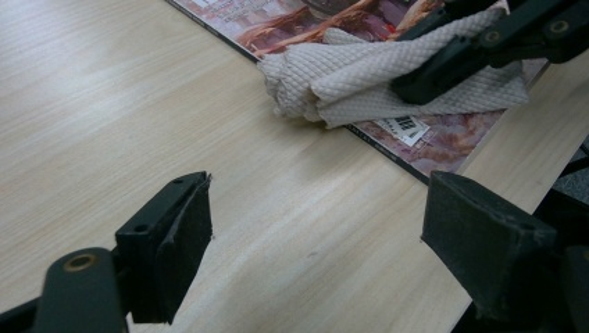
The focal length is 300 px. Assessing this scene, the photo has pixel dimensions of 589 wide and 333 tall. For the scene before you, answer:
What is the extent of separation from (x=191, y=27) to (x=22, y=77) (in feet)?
0.37

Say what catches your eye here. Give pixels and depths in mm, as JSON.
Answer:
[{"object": "cloth", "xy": [334, 77], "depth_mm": 140}]

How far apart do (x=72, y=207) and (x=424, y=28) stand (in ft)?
0.66

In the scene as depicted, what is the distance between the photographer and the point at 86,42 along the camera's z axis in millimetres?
213

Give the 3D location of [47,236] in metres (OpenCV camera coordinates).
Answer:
(-0.112, 0.032, 0.136)

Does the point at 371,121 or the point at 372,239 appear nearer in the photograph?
the point at 372,239

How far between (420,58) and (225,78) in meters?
0.12

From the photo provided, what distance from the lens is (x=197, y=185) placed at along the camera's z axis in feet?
0.29

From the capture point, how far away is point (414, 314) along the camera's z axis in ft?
0.40

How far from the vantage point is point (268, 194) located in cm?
14.9

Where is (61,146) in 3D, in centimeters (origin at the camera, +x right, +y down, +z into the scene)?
(-12.7, -1.1, 16.3)

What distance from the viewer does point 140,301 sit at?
0.07 metres

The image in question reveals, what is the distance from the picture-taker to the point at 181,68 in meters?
0.20

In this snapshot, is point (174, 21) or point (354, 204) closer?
point (354, 204)

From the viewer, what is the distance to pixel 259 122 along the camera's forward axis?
174 mm

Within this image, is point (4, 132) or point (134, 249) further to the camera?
point (4, 132)

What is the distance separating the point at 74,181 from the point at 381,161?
15.8 centimetres

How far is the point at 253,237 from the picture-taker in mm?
137
